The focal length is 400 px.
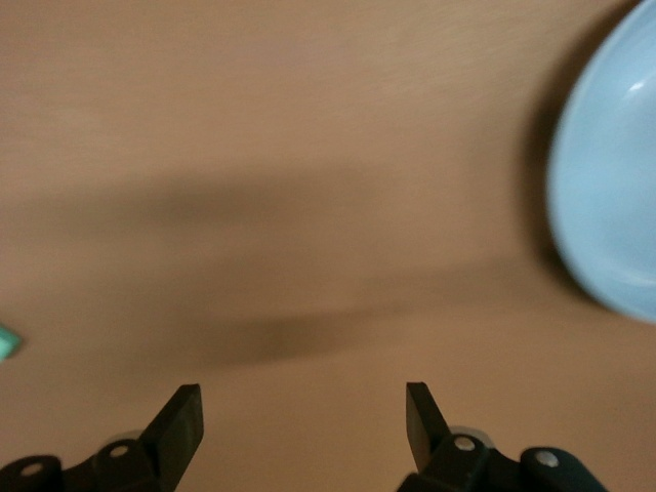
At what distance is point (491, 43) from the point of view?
0.21 meters

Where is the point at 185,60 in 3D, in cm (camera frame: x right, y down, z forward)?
(-7.8, -10.1, 21.2)

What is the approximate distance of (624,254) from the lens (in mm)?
240

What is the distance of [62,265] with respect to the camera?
0.25 m

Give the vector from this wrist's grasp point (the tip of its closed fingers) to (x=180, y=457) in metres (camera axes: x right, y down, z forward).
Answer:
(-0.038, 0.009, -0.035)

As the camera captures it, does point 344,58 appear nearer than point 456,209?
Yes

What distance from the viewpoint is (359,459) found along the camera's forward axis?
292 mm

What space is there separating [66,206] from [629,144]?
330 millimetres

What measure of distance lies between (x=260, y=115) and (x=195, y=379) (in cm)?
18.0

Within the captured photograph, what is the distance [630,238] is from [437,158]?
0.13m

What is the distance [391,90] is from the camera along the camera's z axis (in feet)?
0.71

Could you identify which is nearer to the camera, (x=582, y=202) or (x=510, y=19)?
(x=510, y=19)

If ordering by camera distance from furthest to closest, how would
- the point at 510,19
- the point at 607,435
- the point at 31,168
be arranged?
the point at 607,435
the point at 31,168
the point at 510,19

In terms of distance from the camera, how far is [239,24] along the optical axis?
207mm

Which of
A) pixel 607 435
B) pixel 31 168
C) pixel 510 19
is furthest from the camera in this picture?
pixel 607 435

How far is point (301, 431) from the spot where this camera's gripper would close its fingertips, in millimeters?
140

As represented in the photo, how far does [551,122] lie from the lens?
22.2cm

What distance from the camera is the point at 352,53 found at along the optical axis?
21.2 cm

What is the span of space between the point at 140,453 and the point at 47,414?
0.24 m

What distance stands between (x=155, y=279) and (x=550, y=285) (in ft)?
0.82

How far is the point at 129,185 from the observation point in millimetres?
231

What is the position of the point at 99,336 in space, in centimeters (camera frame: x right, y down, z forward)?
(-15.2, 5.9, 26.0)

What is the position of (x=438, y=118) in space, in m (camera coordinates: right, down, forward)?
(0.060, -0.073, 0.222)

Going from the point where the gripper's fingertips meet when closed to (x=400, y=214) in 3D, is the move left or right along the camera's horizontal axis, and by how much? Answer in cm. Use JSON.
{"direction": "right", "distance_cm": 5.3}

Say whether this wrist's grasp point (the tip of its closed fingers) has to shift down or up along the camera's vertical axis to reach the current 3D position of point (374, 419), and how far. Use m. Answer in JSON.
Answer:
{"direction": "down", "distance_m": 0.063}

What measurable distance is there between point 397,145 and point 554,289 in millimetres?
138

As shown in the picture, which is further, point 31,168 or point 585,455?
point 585,455
